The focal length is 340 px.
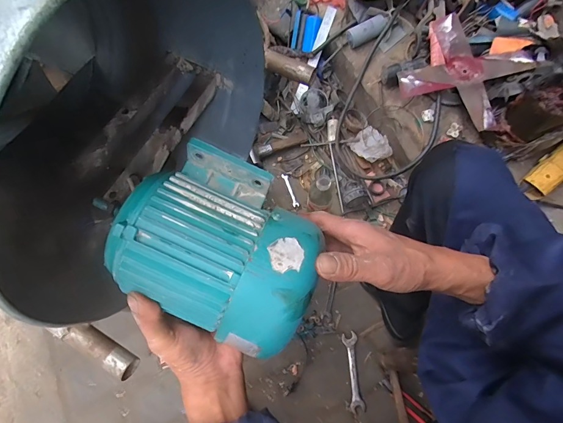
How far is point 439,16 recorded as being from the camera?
921mm

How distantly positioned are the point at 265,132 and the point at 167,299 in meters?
0.874

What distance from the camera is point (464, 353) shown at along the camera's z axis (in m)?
0.437

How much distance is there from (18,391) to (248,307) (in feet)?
3.117

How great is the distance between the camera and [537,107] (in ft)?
2.343

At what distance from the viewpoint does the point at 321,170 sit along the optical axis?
40.88 inches

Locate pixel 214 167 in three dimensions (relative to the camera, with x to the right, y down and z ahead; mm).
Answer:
(-66, -43, 335)

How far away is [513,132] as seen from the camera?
2.631ft

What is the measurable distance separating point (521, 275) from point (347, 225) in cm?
15.4

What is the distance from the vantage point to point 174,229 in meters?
0.281

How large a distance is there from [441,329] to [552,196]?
553mm

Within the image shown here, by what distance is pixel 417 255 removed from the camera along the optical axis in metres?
0.315

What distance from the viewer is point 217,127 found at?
1.834ft

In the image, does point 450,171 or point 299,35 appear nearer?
point 450,171

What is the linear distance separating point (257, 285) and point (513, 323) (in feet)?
0.743

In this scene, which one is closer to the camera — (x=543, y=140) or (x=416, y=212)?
(x=416, y=212)

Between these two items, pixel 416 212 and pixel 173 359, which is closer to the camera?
pixel 173 359

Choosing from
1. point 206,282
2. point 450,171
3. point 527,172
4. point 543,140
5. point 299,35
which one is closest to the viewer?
point 206,282

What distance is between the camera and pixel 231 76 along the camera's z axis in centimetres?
50.9

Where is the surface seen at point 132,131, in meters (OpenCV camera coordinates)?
(-0.214, -0.115, 0.492)

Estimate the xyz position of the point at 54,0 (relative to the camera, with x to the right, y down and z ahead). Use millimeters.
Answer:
(-125, -116, 188)

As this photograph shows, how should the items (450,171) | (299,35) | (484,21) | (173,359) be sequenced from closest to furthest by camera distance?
(173,359) < (450,171) < (484,21) < (299,35)

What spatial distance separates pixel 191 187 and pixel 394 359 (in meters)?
0.621
